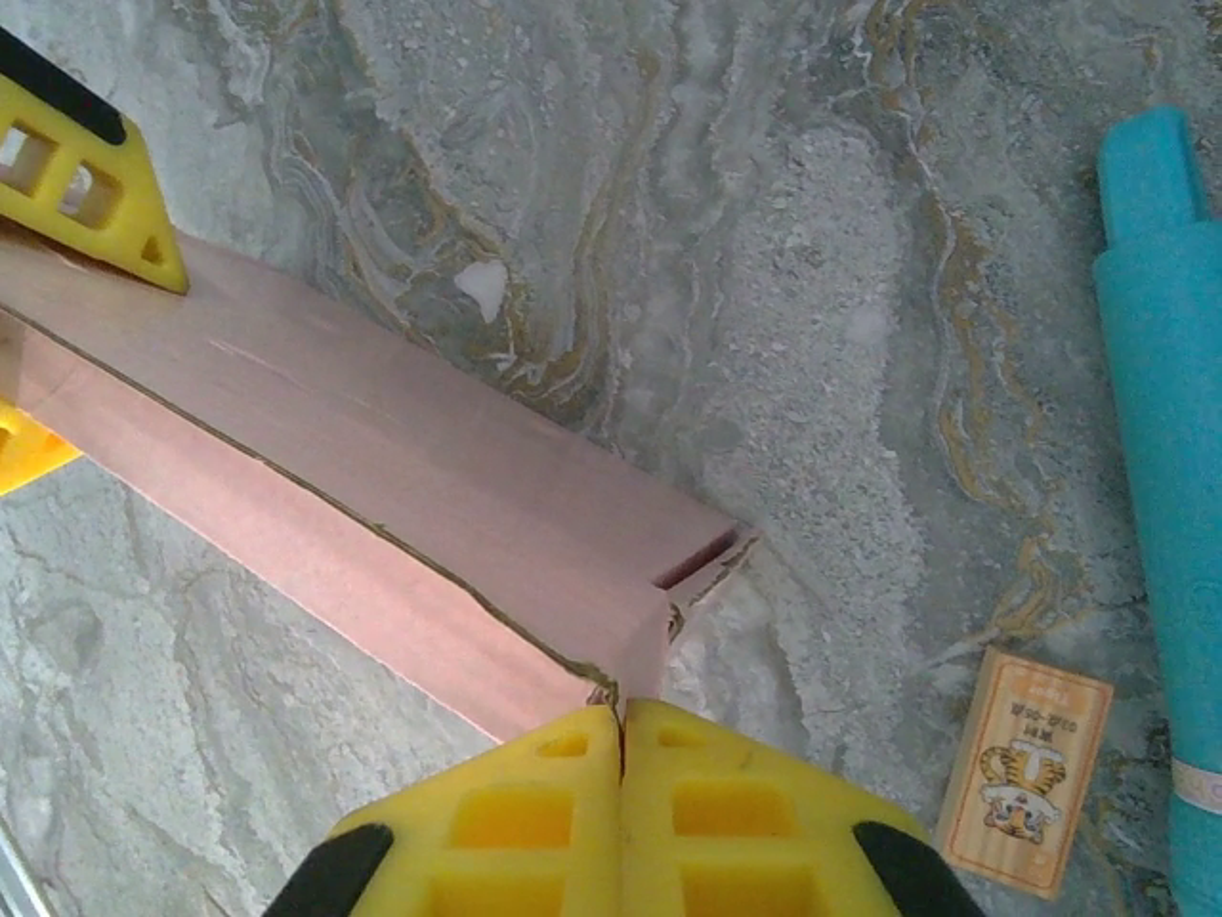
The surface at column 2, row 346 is 0.13 metres above the floor.
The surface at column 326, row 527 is 0.13 metres above the floor.
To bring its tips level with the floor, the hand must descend 0.14 metres.
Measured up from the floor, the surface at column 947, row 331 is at 0.00 metres.
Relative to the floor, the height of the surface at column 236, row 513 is 0.13 metres.
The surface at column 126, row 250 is 0.12 metres above the floor.
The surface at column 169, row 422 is 0.13 metres above the floor.
